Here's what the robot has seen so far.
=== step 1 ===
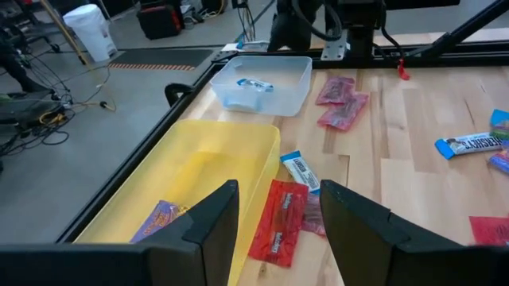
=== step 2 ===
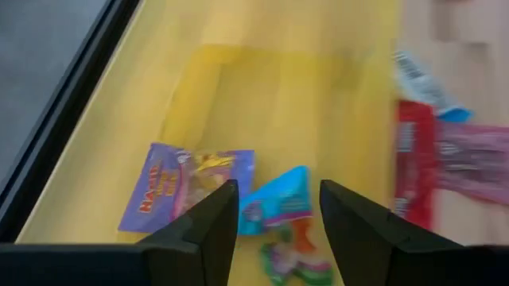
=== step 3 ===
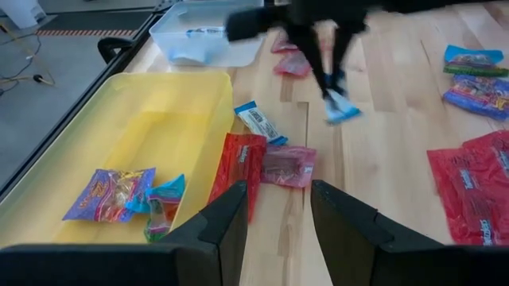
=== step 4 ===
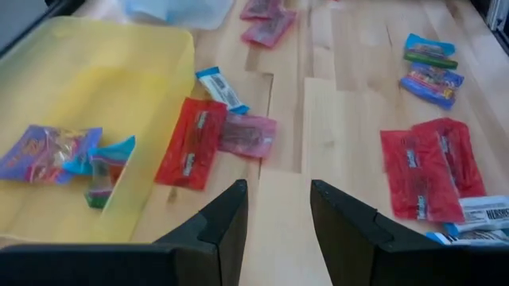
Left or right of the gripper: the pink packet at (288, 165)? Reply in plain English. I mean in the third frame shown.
In the photo, the pink packet at (288, 165) is found to the right of the gripper.
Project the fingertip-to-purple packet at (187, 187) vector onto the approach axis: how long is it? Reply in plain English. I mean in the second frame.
In the gripper's forward direction, the gap from the tips to the purple packet at (187, 187) measures 7.1 cm.
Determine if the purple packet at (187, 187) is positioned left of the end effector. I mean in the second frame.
Yes
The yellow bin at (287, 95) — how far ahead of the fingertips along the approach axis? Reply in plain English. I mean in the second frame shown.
The remaining forward travel before the fingers are even with the yellow bin at (287, 95) is 13.2 cm.
